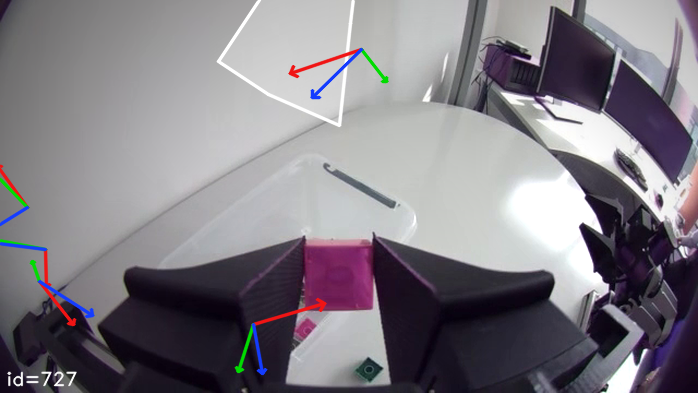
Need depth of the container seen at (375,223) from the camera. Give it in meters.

0.339m from the camera.

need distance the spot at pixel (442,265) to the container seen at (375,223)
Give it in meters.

I get 0.281m.

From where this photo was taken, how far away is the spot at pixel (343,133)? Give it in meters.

About 0.702m.

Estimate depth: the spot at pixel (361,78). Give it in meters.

Looks like 0.769m.

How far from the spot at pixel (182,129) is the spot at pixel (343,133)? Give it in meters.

It comes to 0.431m.

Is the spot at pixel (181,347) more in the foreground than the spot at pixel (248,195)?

Yes

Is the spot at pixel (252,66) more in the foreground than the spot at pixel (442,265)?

No

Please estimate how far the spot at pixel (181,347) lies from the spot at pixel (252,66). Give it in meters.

About 0.566m, straight-line.

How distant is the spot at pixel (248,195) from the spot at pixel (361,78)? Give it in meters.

roughly 0.610m

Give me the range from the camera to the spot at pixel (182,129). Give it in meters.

I'd estimate 0.450m.

